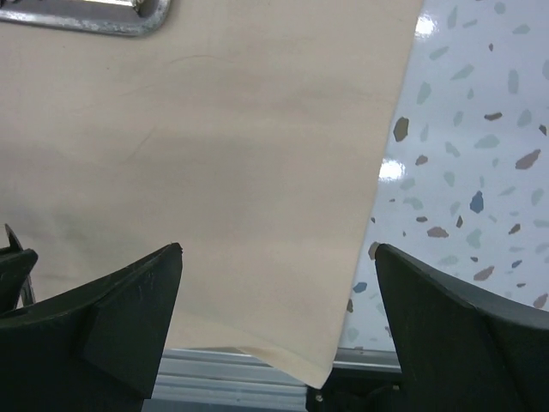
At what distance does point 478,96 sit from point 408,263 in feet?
0.735

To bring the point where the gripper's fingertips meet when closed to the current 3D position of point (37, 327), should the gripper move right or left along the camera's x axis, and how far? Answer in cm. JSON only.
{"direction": "left", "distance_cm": 4.3}

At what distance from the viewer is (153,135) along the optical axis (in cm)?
29.3

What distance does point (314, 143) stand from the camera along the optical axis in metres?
0.290

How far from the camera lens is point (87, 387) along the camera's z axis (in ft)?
0.253

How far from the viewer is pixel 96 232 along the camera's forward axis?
1.102 feet

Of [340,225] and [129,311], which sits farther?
[340,225]

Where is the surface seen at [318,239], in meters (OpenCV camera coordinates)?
(0.036, 0.028, 0.327)

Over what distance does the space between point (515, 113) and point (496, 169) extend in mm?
48

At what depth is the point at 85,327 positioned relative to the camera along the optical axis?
0.076 meters

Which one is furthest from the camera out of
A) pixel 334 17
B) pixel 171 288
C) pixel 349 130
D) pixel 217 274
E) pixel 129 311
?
pixel 217 274

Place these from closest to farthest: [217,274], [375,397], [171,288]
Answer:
[171,288] < [217,274] < [375,397]

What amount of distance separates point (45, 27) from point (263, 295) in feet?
0.982

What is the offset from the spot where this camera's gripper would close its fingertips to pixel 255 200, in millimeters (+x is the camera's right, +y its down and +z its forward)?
(-23, -28, 164)

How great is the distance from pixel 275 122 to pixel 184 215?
0.124 meters

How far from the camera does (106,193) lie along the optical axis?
318 mm

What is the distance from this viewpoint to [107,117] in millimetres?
288

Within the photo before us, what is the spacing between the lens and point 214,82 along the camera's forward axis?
273 mm

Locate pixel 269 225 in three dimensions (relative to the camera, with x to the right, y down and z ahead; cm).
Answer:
(-1.1, 1.3, 32.3)

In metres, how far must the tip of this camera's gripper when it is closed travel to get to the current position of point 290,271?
0.198

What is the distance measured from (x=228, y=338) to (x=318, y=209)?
0.187 metres

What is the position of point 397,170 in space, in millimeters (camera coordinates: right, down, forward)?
(103, -36, 299)

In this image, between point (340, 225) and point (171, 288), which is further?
point (340, 225)

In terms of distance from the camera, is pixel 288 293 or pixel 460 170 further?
pixel 288 293

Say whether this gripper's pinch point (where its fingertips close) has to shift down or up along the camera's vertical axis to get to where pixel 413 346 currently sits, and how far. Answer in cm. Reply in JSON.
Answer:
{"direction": "down", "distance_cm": 2.5}

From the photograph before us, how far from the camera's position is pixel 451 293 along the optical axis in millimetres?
88
